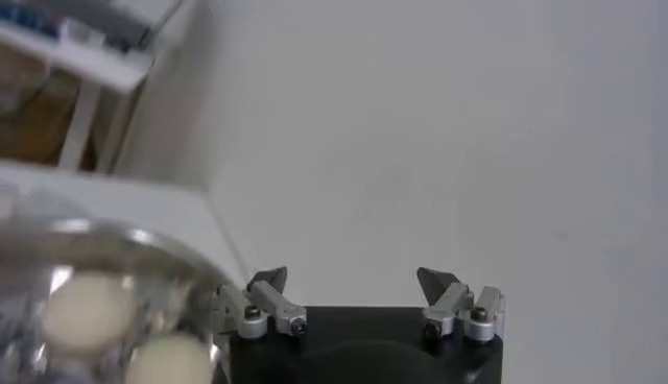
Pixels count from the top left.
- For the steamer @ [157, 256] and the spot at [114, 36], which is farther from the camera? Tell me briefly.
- I'd go with the spot at [114, 36].
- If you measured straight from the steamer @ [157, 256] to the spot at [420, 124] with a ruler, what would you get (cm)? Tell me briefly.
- They're about 38.6 cm apart.
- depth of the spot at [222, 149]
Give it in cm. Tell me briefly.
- Its depth is about 92.2 cm.
